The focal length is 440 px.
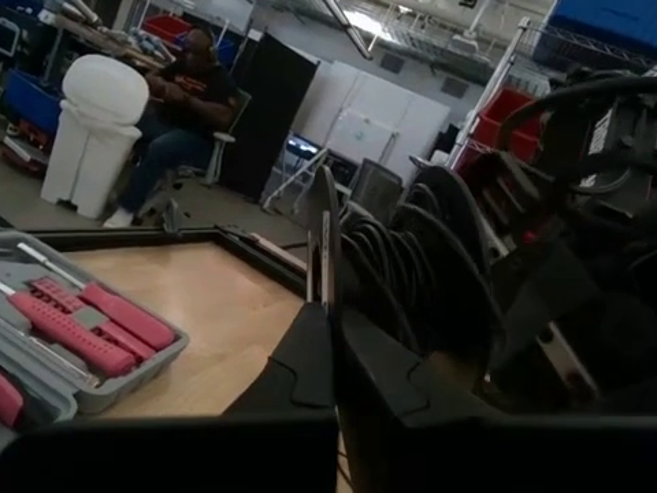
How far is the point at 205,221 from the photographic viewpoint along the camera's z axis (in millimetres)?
3293

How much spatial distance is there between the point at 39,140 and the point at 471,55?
3.837 meters

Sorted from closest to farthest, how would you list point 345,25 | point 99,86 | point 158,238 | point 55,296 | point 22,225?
1. point 55,296
2. point 158,238
3. point 22,225
4. point 99,86
5. point 345,25

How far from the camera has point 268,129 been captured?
4.082 meters

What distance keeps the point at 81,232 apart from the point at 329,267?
18.41 inches

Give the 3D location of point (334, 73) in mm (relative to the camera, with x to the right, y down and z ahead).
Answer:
(57, -1840, 4739)

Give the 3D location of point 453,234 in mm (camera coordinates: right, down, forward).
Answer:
(35, -3, 129)

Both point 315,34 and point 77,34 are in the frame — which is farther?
point 315,34

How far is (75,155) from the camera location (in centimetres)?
246.6

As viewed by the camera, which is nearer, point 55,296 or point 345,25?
point 55,296

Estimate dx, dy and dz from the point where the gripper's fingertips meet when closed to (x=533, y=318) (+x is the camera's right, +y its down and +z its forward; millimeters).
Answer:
(72, 6, 56)

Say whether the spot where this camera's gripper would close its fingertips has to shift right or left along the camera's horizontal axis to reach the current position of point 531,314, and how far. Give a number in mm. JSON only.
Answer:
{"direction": "right", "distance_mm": 72}

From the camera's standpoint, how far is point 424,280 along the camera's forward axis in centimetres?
13.0

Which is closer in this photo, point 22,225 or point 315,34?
point 22,225

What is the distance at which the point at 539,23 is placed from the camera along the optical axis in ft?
6.106

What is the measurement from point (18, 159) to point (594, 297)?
3422mm

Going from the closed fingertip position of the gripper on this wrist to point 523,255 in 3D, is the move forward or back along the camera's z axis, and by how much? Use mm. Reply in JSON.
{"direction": "forward", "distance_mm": 71}

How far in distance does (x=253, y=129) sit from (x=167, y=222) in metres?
3.545

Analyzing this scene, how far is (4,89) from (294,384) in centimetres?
386.9

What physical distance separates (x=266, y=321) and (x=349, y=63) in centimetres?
485.0

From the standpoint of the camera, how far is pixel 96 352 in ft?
0.975

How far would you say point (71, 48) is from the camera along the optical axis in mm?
3153

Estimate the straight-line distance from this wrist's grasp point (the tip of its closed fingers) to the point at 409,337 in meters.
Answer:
0.022

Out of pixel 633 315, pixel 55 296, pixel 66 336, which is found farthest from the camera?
pixel 55 296

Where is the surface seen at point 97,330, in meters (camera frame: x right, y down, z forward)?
(-0.180, 0.066, 0.331)

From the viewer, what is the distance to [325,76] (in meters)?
4.763

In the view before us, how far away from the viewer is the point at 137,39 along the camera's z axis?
136.04 inches
